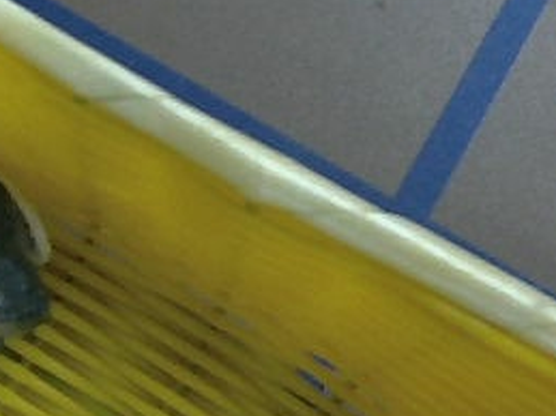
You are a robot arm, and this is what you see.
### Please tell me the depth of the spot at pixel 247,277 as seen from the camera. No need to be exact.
21 centimeters

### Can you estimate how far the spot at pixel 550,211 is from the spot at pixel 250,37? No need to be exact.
9 centimeters

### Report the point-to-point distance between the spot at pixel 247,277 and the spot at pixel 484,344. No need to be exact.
5 centimeters

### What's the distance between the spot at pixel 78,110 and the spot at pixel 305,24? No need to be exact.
10 centimeters

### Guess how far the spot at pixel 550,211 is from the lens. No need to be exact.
27 centimeters

